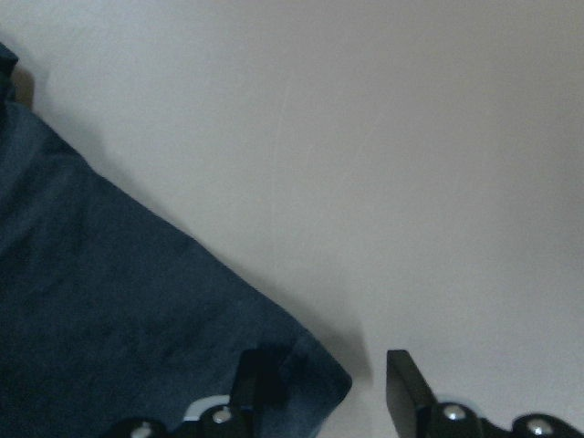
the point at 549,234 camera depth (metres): 0.161
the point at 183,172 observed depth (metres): 0.174
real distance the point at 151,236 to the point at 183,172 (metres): 0.029
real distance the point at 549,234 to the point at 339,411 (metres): 0.103
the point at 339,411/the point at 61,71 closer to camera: point at 339,411
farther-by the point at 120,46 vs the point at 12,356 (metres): 0.029
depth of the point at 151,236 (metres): 0.170
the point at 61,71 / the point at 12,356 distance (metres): 0.122
